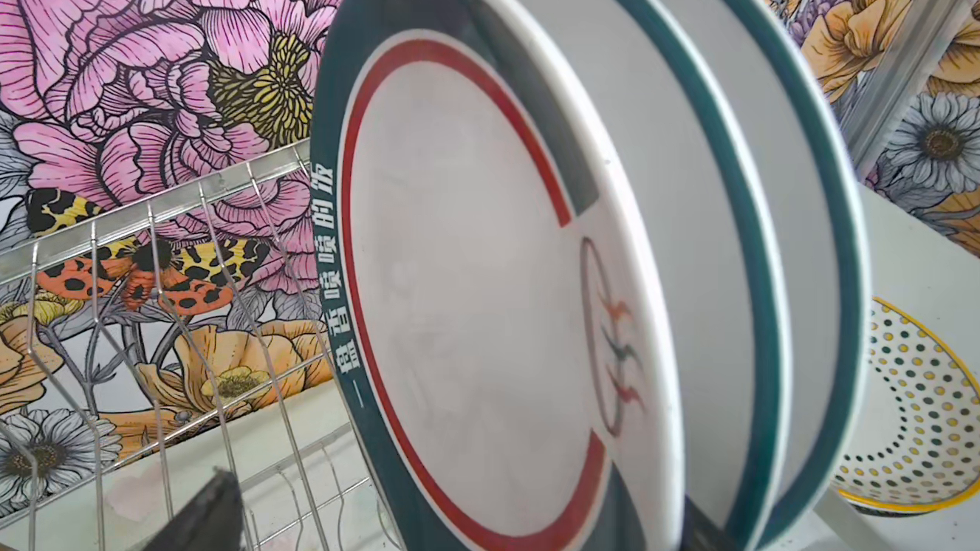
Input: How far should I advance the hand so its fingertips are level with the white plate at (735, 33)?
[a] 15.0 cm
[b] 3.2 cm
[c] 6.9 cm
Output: b
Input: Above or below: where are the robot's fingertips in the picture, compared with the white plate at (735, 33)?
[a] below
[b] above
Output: a
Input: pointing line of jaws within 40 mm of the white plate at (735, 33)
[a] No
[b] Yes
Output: a
